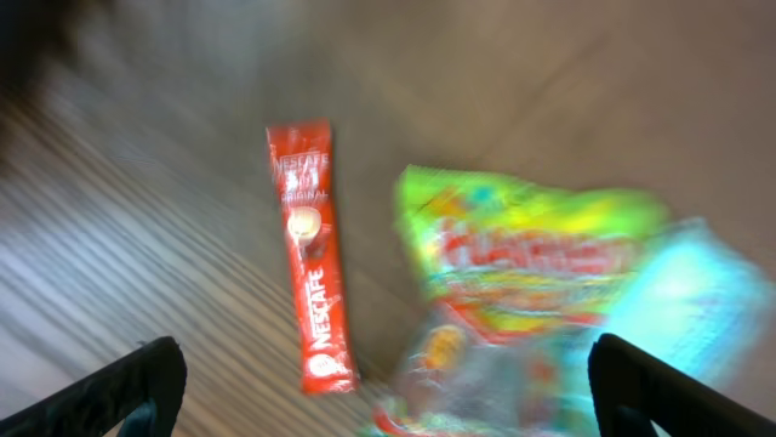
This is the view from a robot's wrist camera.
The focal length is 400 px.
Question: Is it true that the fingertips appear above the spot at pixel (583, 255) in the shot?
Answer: no

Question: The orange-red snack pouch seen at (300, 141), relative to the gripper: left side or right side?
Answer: left

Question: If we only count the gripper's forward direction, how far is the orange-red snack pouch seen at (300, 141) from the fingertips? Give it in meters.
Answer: 0.141

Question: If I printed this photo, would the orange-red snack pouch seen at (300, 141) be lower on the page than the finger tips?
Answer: no

